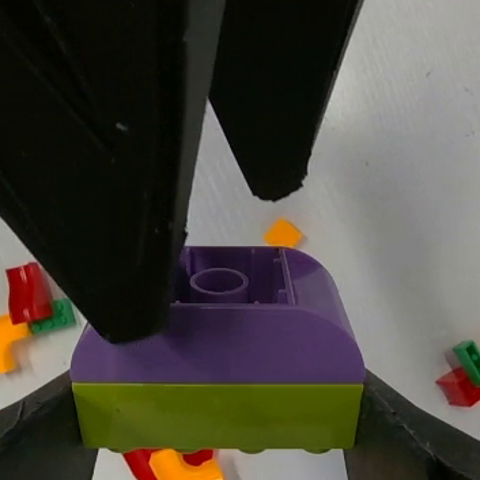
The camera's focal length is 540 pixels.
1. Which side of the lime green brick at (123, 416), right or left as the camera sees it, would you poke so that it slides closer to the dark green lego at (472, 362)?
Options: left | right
left
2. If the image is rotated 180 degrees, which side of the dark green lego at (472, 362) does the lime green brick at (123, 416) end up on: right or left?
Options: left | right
right
